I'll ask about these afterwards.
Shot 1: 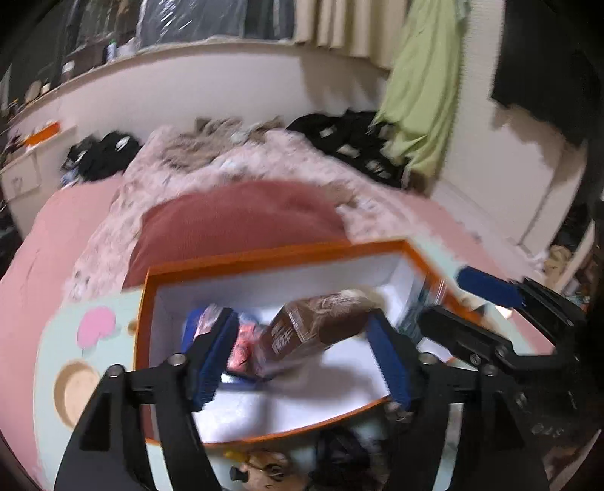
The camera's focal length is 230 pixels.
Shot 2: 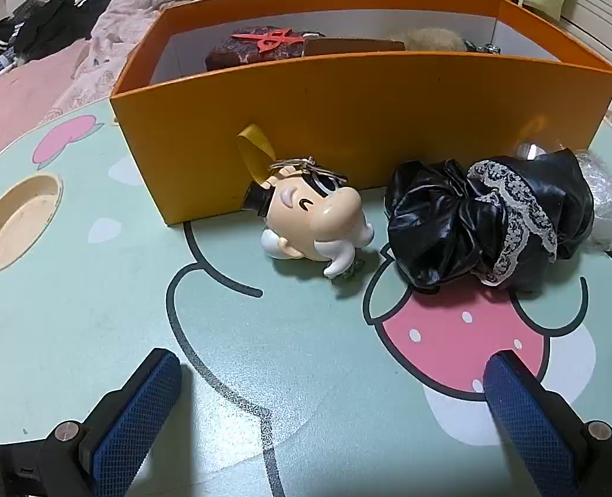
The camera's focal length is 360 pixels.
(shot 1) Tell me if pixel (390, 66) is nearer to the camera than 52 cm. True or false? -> false
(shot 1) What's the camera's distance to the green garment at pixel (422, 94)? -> 66.8 cm
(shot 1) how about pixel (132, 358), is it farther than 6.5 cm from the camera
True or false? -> true
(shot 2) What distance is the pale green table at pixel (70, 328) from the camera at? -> 12.2 cm
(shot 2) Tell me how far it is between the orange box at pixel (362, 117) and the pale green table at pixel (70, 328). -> 14.1 cm
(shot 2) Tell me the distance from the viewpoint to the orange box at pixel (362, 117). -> 12.2 cm
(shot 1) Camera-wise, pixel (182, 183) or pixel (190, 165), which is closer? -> pixel (182, 183)
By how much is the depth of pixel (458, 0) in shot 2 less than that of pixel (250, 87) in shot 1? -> 70.3 cm
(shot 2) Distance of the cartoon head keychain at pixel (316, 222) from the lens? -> 11.1 cm
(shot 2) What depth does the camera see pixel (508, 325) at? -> 11.4 cm
